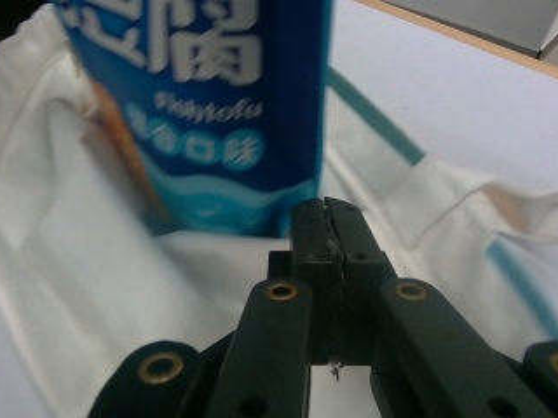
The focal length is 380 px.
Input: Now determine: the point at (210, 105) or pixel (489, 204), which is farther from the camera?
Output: Pixel (489, 204)
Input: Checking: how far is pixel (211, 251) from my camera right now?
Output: Roughly 178 millimetres
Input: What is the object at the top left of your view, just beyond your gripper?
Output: A blue snack package
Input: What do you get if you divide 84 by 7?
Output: Dividing 84 by 7 gives 12.
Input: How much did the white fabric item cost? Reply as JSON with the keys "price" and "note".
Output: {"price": null, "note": "I can't tell the price from the photo."}
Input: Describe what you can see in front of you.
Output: My dark gripper fingers reach up from the bottom of the view, with brass-coloured rings at their joints. Beyond them, a blue package with white lettering rests on crumpled white fabric that has blue-green strips. The fabric is lying on a pale surface.
